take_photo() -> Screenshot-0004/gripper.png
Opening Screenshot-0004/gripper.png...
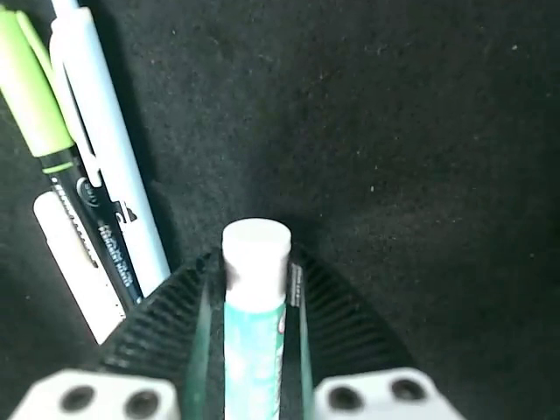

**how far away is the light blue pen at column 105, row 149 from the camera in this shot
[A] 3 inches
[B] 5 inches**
[B] 5 inches

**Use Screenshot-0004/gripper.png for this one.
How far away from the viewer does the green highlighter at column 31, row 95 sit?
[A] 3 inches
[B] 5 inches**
[B] 5 inches

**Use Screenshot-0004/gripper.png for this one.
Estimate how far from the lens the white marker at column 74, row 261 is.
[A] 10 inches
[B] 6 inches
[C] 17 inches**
[B] 6 inches

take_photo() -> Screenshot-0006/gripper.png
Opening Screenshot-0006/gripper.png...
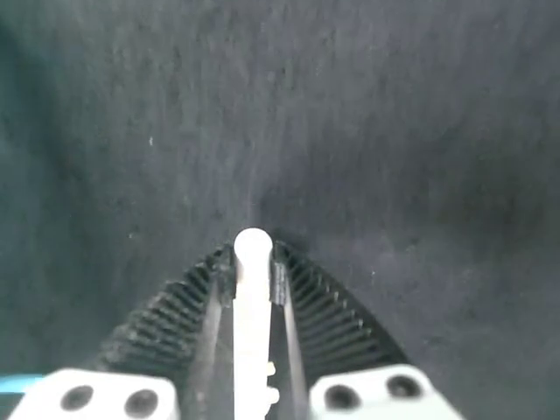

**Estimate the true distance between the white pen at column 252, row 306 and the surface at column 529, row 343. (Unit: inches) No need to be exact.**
4 inches

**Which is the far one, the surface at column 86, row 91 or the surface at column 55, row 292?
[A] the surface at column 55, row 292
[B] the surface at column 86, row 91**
[A] the surface at column 55, row 292

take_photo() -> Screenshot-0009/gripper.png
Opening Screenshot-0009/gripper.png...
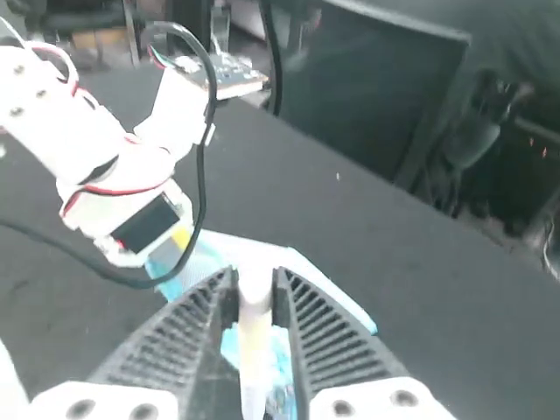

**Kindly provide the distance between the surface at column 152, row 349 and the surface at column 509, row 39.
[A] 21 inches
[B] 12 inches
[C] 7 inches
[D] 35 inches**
[D] 35 inches

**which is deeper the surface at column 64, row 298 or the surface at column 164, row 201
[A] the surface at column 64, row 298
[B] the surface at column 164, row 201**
[A] the surface at column 64, row 298

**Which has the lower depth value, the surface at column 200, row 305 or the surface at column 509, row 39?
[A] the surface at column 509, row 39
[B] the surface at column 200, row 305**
[B] the surface at column 200, row 305

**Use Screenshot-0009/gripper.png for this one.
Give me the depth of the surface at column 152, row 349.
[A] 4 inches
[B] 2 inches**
[A] 4 inches

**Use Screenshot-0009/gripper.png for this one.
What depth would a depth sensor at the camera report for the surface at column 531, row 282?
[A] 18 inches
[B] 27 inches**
[A] 18 inches

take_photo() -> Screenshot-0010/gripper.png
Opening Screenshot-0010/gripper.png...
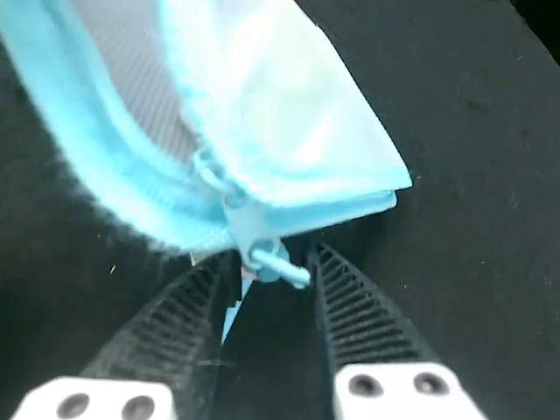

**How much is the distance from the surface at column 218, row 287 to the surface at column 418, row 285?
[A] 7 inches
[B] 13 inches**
[A] 7 inches

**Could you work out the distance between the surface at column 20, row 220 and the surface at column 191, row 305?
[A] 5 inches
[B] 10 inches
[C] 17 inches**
[A] 5 inches

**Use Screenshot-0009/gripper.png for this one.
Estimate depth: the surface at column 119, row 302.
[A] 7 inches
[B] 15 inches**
[B] 15 inches

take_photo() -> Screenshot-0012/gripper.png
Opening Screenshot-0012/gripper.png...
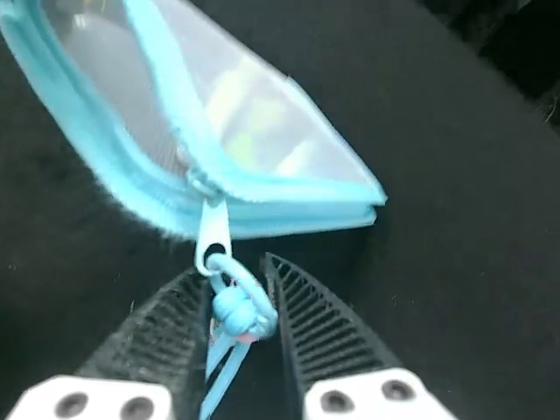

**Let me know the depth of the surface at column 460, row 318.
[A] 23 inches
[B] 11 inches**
[B] 11 inches

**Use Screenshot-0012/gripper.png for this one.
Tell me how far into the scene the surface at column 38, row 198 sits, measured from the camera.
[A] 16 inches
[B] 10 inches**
[B] 10 inches

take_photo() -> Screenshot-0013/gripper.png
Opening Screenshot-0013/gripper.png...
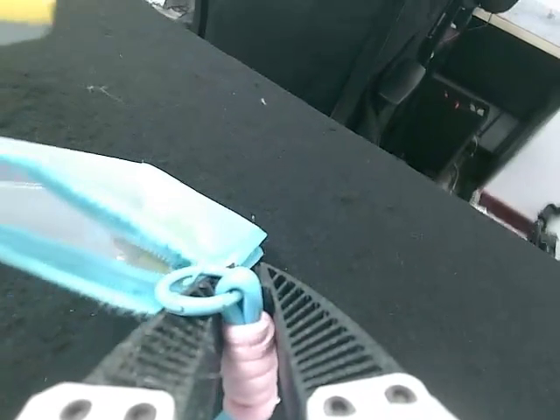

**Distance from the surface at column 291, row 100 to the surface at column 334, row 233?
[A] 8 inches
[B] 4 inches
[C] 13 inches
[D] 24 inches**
[A] 8 inches

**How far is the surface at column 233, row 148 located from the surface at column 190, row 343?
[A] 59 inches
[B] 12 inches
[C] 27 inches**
[B] 12 inches

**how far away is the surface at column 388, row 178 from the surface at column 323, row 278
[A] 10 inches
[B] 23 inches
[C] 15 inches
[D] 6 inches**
[D] 6 inches

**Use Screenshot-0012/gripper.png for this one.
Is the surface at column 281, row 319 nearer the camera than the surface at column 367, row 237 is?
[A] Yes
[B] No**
[A] Yes

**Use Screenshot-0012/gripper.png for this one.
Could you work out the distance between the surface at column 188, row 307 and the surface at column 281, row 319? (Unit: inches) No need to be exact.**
1 inch

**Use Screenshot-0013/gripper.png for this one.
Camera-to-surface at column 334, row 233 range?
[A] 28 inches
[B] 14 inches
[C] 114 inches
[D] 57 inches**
[B] 14 inches

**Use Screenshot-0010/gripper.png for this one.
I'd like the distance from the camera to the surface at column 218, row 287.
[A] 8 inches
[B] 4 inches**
[B] 4 inches

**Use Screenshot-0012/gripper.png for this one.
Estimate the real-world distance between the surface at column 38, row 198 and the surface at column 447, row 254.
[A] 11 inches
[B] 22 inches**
[A] 11 inches

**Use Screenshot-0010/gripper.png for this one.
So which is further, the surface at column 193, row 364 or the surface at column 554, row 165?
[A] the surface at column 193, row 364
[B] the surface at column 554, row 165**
[B] the surface at column 554, row 165

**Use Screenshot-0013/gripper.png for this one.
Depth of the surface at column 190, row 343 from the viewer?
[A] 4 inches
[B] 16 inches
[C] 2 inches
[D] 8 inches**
[A] 4 inches

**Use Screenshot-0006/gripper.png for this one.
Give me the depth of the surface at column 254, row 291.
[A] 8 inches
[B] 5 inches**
[B] 5 inches

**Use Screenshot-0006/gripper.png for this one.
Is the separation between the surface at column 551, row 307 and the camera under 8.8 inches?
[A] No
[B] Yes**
[B] Yes

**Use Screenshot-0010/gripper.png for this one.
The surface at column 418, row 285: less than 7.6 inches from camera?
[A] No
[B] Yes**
[A] No

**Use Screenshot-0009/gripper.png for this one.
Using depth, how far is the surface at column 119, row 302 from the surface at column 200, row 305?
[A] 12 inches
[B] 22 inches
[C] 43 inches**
[A] 12 inches

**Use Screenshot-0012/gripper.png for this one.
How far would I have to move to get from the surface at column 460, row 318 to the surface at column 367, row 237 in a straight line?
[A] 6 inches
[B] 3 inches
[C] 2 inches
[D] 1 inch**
[B] 3 inches

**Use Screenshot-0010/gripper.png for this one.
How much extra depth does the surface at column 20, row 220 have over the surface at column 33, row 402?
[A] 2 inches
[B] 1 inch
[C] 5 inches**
[C] 5 inches

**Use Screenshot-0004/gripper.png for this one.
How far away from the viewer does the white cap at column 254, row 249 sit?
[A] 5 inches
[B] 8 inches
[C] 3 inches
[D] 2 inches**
[A] 5 inches

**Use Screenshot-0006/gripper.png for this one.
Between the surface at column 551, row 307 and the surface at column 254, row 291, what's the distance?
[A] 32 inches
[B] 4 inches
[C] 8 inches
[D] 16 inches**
[B] 4 inches

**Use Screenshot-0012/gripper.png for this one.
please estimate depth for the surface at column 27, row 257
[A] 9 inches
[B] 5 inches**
[A] 9 inches

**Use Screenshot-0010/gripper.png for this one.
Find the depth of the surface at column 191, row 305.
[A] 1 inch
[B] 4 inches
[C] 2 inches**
[B] 4 inches

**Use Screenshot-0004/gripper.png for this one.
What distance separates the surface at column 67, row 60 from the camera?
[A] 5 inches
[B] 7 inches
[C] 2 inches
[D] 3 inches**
[A] 5 inches

